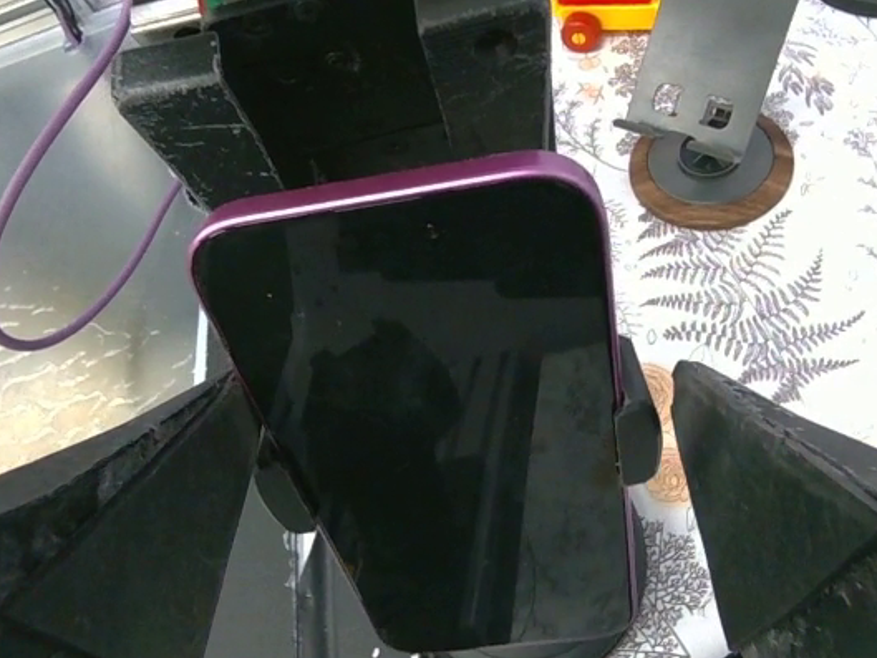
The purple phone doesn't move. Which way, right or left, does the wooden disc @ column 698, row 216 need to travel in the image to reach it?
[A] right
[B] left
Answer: [B]
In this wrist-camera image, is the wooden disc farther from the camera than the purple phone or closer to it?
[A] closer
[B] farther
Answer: [B]
